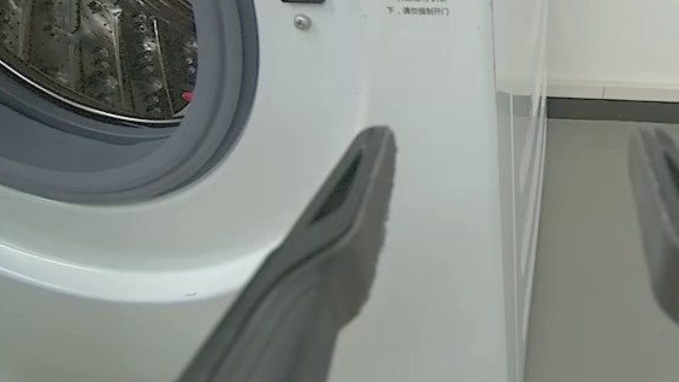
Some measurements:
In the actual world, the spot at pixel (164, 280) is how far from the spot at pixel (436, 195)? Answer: 255 millimeters
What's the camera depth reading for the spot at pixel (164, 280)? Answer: 513 millimeters
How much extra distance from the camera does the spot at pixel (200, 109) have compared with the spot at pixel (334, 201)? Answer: 283 millimeters
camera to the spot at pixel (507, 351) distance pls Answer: 435 millimeters
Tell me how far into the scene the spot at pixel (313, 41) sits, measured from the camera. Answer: 327 millimeters
